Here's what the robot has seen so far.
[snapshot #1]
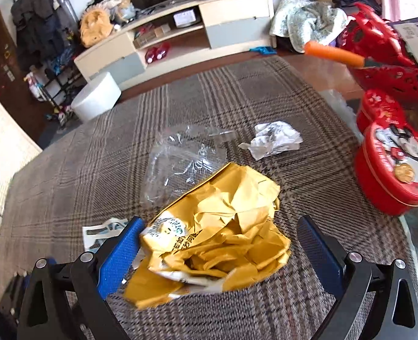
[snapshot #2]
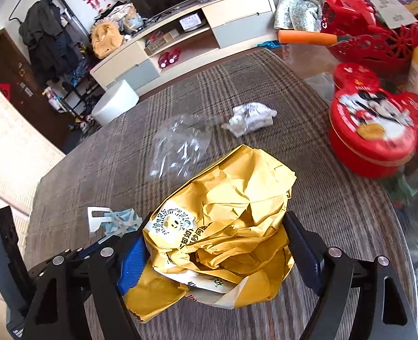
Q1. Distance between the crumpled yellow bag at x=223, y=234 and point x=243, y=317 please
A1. roughly 106 millimeters

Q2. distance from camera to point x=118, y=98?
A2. roughly 1114 millimeters

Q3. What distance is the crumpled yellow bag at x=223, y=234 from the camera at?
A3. roughly 92 millimeters

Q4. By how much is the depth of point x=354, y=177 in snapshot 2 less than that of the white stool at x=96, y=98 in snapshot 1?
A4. 823 millimeters

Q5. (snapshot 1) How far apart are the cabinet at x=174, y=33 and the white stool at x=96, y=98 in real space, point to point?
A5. roughly 688 millimeters

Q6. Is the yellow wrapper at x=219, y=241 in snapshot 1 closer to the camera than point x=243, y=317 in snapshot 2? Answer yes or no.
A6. yes

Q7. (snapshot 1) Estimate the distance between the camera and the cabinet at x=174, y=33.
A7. roughly 1043 millimeters

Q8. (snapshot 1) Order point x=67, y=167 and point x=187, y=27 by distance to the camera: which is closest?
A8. point x=67, y=167

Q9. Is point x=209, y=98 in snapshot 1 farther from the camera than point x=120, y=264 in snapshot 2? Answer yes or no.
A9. yes

